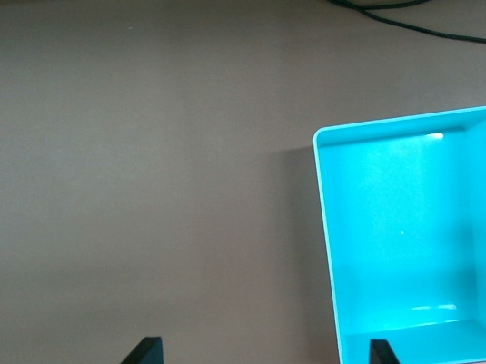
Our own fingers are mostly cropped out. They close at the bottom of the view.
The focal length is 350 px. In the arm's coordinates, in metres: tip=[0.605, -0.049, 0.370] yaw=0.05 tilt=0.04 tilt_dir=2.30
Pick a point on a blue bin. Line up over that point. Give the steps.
Blue bin: pixel (419, 190)
Where the gripper would land: (289, 237)
Offset right in the image ≈ 0.196 m
Offset up in the image ≈ 0.068 m
Image right, in the arm's axes = (cos(yaw), sin(yaw)) = (cos(0.05), sin(0.05)) = (0.999, 0.050)
Image up, in the arm's axes = (-sin(yaw), cos(yaw)) = (-0.050, 0.999)
Move = offset right · image right + offset up · image up = 0.196 · (0.999, 0.050) + 0.068 · (-0.050, 0.999) = (0.192, 0.078) m
Target = tip + move = (0.605, -0.049) + (0.192, 0.078) = (0.797, 0.029) m
Length of the move = √(0.192² + 0.078²) = 0.207 m
Lined up to begin with (within 0.02 m)? 0.207 ≥ 0.02, so no
